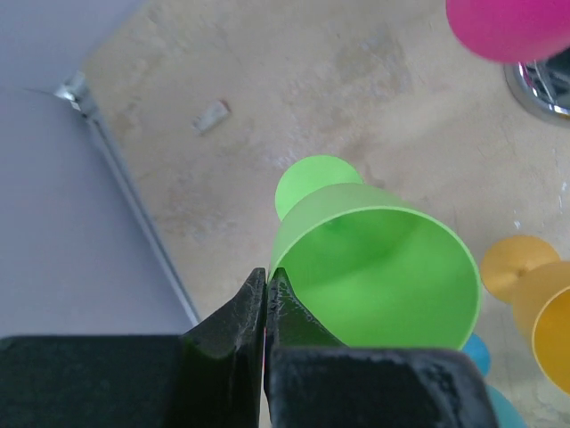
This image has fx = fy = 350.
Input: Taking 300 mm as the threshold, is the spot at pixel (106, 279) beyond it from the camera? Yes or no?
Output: Yes
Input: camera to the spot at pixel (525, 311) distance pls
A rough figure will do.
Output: 236 mm
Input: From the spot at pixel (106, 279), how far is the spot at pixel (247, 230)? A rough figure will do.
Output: 200 mm
